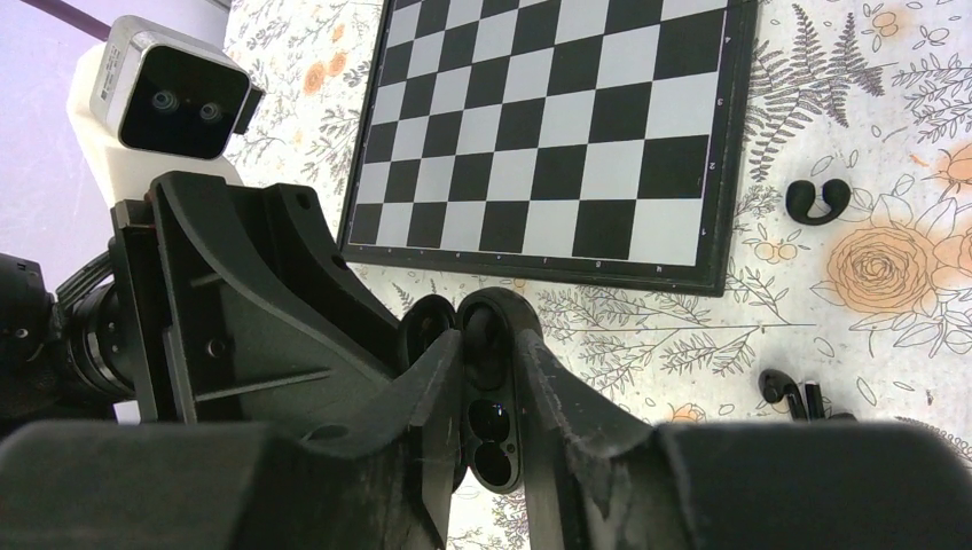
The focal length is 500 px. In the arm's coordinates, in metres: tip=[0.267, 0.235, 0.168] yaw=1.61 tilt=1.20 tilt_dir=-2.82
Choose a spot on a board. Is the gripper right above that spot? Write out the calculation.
Board: at (545, 165)
Going straight down, the gripper lands at: (499, 343)
Error right in the picture: about -0.057 m (measured parallel to the ground, though from here the point appears right of the landing spot)
Error up in the picture: about 0.128 m
Picture right, in the arm's axes = (cos(yaw), sin(yaw)) = (cos(1.61), sin(1.61)) = (-0.039, 0.999)
Picture up, in the arm's axes = (-sin(yaw), cos(yaw)) = (-0.999, -0.039)
Move = error right * picture right + error up * picture up = -0.057 * (-0.039, 0.999) + 0.128 * (-0.999, -0.039) = (-0.126, -0.062) m
New position = tip + move = (0.267, 0.235) + (-0.126, -0.062) = (0.141, 0.173) m
Length of the move = sqrt((-0.126)^2 + (-0.062)^2) = 0.140 m
Lined up (within 0.02 m)? 0.140 >= 0.02, so no
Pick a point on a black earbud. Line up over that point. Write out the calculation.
Black earbud: at (801, 191)
Going straight down, the gripper lands at: (499, 343)
Error right in the picture: about 0.078 m
Error up in the picture: about 0.080 m
Picture right, in the arm's axes = (cos(yaw), sin(yaw)) = (cos(1.61), sin(1.61)) = (-0.039, 0.999)
Picture up, in the arm's axes = (-sin(yaw), cos(yaw)) = (-0.999, -0.039)
Move = error right * picture right + error up * picture up = 0.078 * (-0.039, 0.999) + 0.080 * (-0.999, -0.039) = (-0.083, 0.075) m
New position = tip + move = (0.267, 0.235) + (-0.083, 0.075) = (0.184, 0.310) m
Length of the move = sqrt((-0.083)^2 + 0.075^2) = 0.112 m
Already lined up (within 0.02 m)? 0.112 >= 0.02, so no
